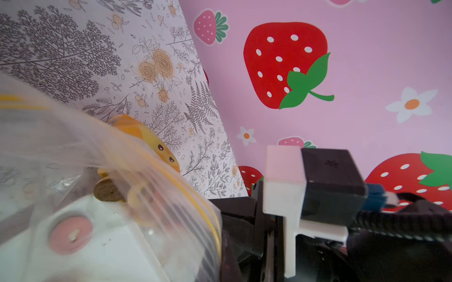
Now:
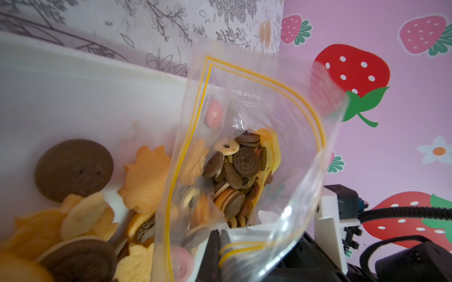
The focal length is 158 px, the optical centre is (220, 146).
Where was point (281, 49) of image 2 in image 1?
[206, 53]
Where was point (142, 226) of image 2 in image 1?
out of view
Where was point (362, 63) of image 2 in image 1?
[292, 37]
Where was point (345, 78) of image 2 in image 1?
[281, 60]
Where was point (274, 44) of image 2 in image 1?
[185, 61]
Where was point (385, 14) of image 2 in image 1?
out of view
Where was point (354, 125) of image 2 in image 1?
[311, 106]
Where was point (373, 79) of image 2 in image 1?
[310, 50]
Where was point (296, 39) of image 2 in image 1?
[217, 36]
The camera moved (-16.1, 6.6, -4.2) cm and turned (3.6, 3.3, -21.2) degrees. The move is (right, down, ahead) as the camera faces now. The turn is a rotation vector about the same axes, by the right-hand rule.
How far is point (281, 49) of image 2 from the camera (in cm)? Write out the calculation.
Match in image 1: (206, 53)
Lens distortion: small, but non-square pixels can throw off triangulation
Estimated depth ≈ 48.2 cm
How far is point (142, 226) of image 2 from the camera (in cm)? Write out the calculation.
Match in image 1: out of view, so can't triangulate
Estimated depth ≈ 11.1 cm
